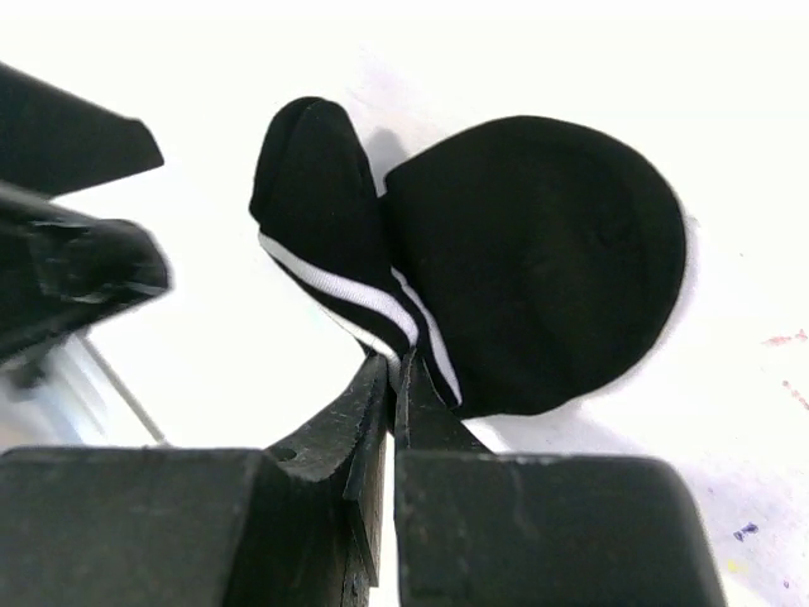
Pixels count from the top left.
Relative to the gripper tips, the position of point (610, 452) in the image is lower.
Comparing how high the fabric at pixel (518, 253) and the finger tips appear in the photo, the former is higher.
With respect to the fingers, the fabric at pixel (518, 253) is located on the right.
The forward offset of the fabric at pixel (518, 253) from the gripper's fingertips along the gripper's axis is 0.6 inches.
